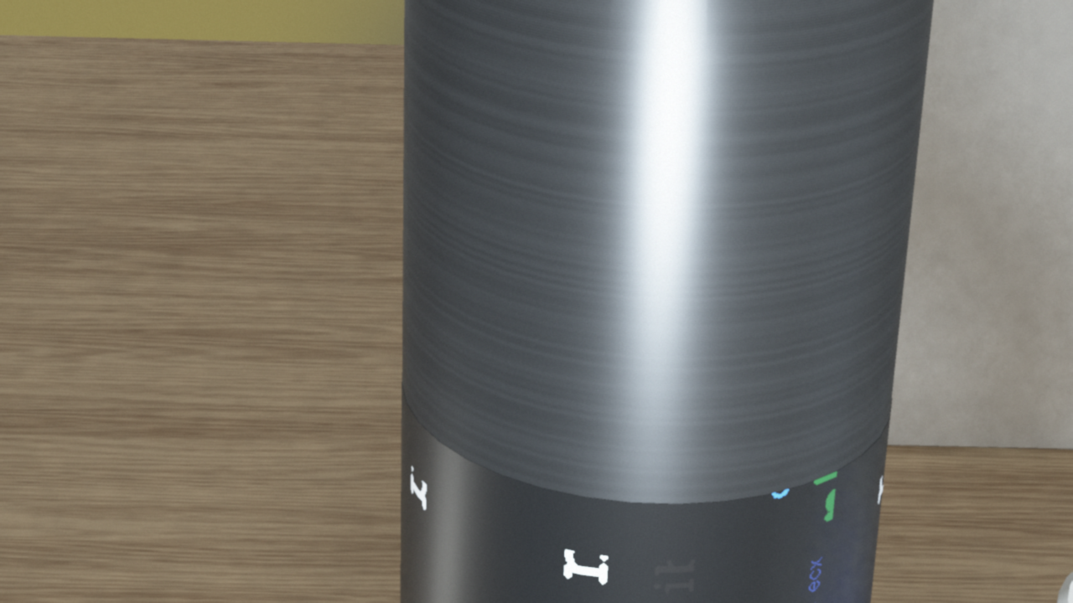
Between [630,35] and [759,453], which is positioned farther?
[759,453]

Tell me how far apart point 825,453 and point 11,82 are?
480.0 cm

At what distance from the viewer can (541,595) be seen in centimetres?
39.6

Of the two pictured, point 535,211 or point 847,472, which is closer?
point 535,211

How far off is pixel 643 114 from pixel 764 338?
44 millimetres

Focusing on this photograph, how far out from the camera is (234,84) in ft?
16.575

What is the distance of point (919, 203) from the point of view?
11.422ft

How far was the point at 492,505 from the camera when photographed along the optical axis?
0.395 metres

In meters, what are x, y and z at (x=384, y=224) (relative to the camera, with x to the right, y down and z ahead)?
(-0.284, -0.143, 4.386)

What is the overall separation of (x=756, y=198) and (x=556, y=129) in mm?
33

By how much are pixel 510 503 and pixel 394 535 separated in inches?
118.13

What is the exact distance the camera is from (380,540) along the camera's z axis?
3357mm

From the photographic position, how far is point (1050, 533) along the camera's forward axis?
3.432 meters

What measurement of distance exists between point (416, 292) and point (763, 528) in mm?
71

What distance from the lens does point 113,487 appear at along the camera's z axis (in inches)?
136.72

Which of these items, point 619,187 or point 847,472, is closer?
point 619,187

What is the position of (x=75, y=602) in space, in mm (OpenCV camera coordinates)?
(-625, 409, 3187)

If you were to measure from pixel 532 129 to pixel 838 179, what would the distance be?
0.049 metres

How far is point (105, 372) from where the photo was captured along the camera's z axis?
12.492 ft

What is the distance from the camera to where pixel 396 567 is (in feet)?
10.803

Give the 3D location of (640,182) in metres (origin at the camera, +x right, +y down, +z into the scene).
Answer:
(0.016, -0.018, 0.360)
